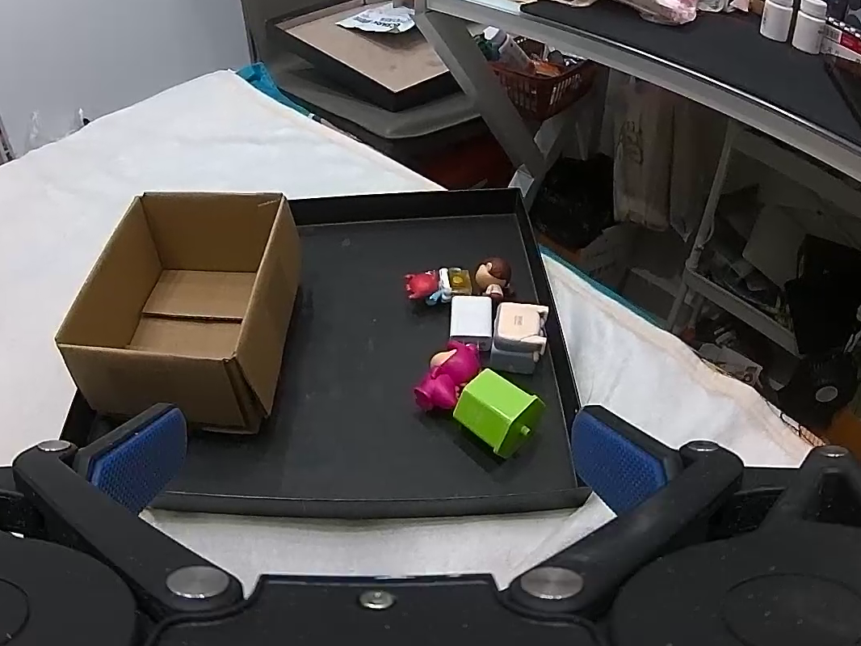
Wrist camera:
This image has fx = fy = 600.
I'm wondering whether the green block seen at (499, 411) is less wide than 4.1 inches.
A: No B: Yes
B: Yes
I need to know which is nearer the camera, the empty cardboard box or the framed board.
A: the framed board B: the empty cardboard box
B: the empty cardboard box
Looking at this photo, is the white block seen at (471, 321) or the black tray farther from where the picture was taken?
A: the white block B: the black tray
A: the white block
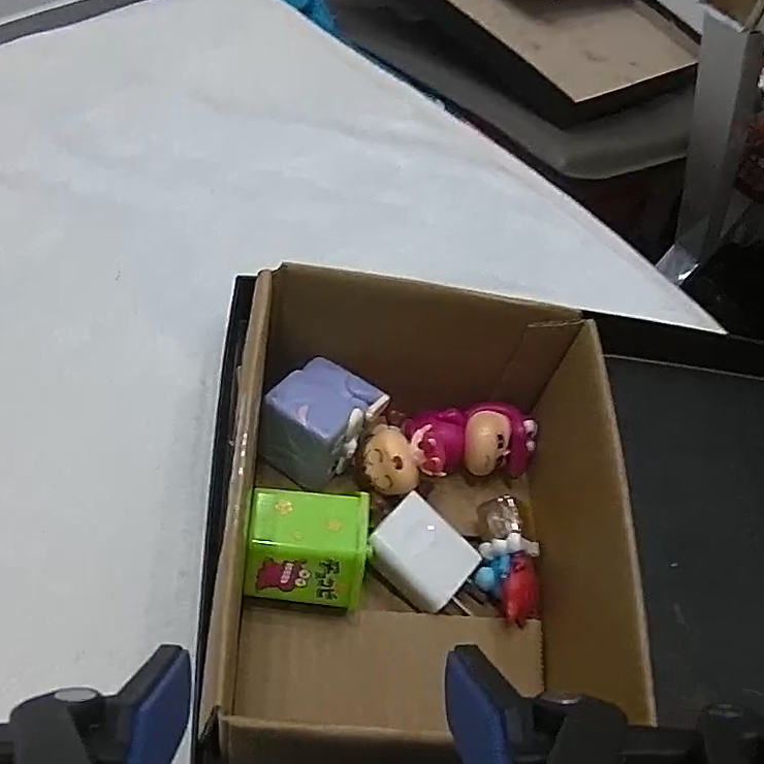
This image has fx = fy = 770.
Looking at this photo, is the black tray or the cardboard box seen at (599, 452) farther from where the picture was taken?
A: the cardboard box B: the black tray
B: the black tray
